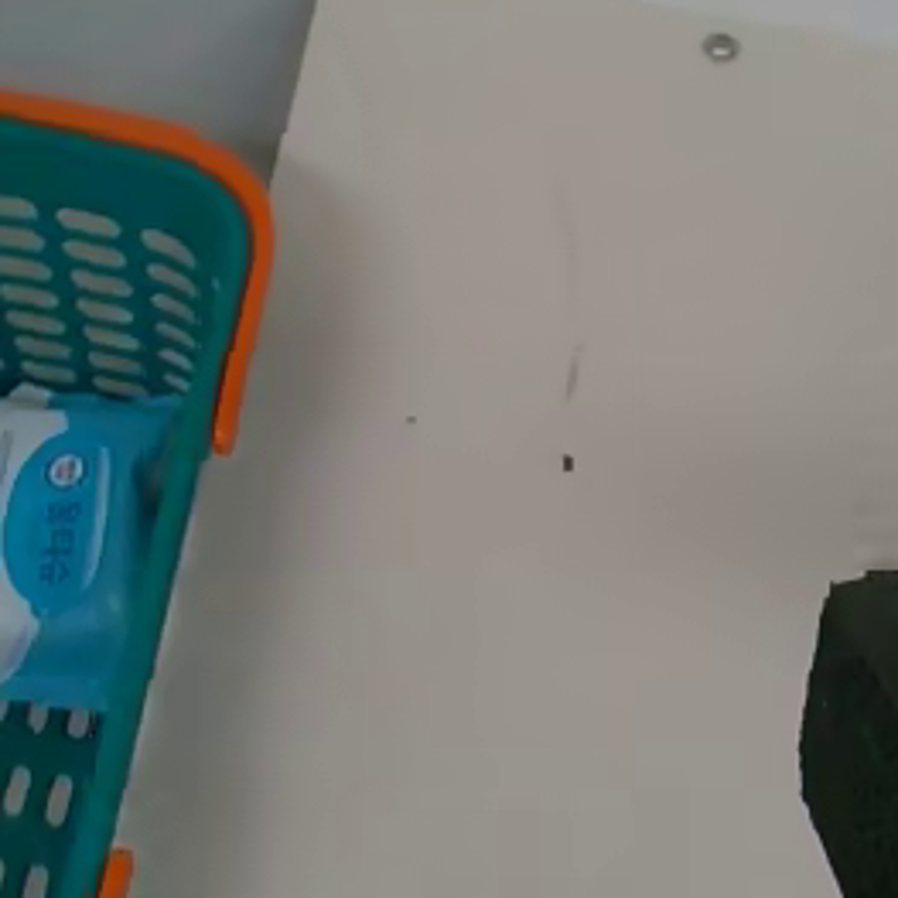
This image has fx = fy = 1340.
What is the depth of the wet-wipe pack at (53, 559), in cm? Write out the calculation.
Physical size ≈ 13.2 cm
Edges: (27, 702), (83, 397)
Apparent size = √((83 - 27)² + (702 - 397)²) = 310 px
Distance from the camera = focal length · physical size / apparent size = 1340 · 13.2 / 310 = 57.1 cm
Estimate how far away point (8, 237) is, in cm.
52.9
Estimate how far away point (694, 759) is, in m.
0.441
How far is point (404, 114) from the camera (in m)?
0.541
